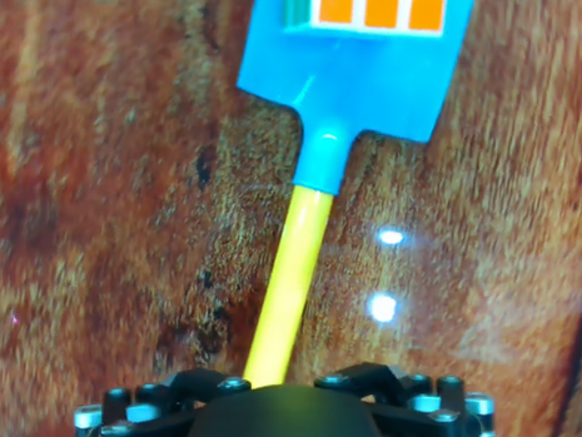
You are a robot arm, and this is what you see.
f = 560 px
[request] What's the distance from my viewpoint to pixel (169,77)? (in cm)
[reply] ~28.0 cm
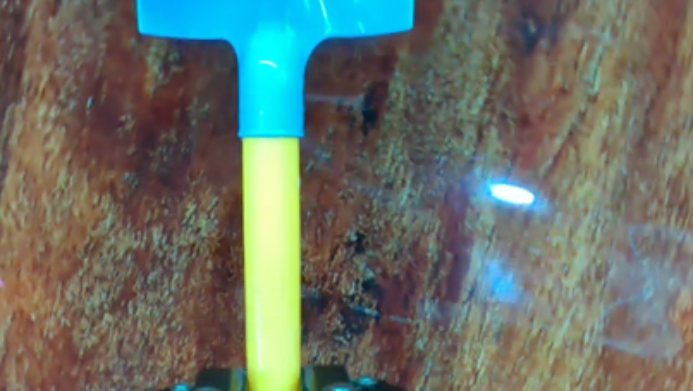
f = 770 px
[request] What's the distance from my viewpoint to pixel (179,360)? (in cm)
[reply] ~32.6 cm
